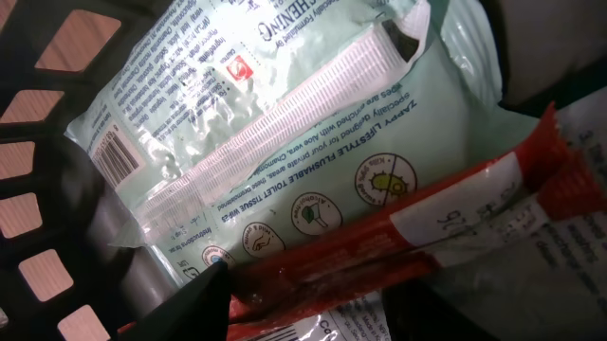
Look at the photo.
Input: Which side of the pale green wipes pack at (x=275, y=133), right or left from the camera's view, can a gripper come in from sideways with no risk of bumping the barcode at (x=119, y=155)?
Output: right
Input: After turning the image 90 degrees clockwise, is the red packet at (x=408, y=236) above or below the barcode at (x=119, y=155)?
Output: below
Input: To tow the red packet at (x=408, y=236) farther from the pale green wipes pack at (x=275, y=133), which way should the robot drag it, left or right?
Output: right
